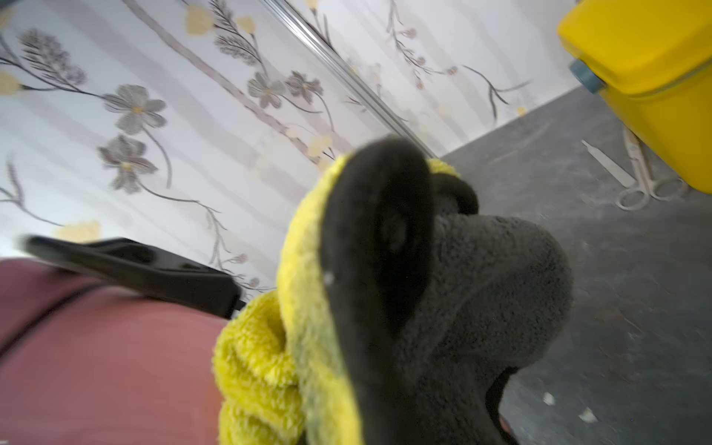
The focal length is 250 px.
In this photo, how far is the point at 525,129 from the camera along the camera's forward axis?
0.502 m

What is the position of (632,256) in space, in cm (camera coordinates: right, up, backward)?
(26.0, -3.7, -23.9)

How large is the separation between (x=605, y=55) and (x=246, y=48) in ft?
2.435

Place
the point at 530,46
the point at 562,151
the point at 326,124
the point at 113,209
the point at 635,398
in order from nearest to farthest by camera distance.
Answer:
the point at 635,398
the point at 562,151
the point at 530,46
the point at 113,209
the point at 326,124

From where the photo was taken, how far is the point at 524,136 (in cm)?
49.1

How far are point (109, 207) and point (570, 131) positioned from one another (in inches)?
35.24

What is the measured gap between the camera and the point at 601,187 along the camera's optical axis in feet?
0.999

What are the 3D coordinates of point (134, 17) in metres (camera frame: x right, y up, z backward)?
(-0.516, 0.419, -0.567)

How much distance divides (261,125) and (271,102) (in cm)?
6.7

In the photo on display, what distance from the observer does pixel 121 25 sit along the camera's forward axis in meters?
0.558

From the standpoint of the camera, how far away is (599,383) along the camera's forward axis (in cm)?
20.8

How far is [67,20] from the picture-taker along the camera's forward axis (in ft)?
1.715

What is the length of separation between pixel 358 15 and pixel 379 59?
11.1cm

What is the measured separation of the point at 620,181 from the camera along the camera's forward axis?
0.949 ft

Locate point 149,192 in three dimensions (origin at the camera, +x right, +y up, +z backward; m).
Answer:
(-0.481, 0.049, -0.568)

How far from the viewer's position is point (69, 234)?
0.509 meters

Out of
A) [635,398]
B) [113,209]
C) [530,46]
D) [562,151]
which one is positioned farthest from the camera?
[113,209]

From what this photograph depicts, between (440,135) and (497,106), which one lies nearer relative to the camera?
(497,106)

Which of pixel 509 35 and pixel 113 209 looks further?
pixel 113 209

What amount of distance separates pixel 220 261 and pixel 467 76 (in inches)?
28.54

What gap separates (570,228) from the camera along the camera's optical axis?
1.009 feet

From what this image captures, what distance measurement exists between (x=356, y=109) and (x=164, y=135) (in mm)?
500

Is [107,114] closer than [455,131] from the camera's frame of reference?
Yes
